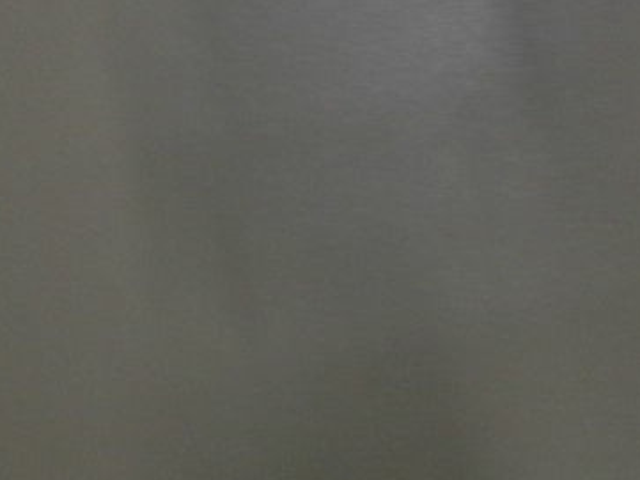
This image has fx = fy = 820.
- For this image, determine the depth of the point at (7, 50). [metres]
- Close to 0.340m.
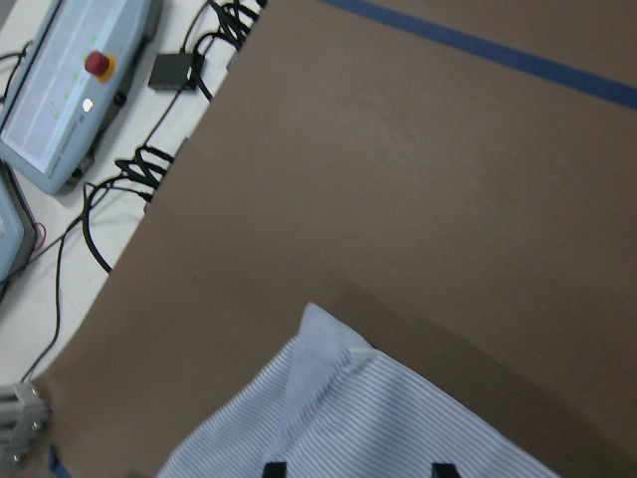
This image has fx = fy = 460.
- For this image, determine the depth of the point at (391, 62). [metres]
- Close to 0.281m.
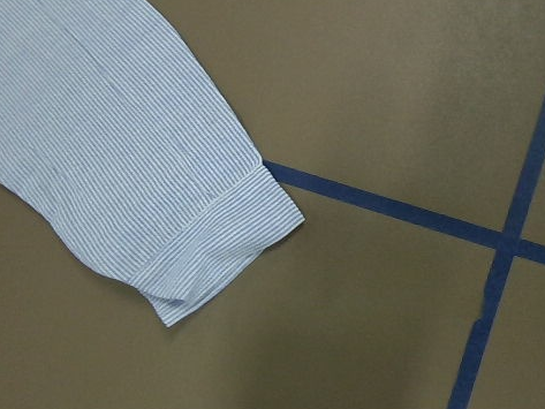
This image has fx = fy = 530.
- For this image, determine the depth of the point at (23, 134). [metres]
- Close to 0.359m.
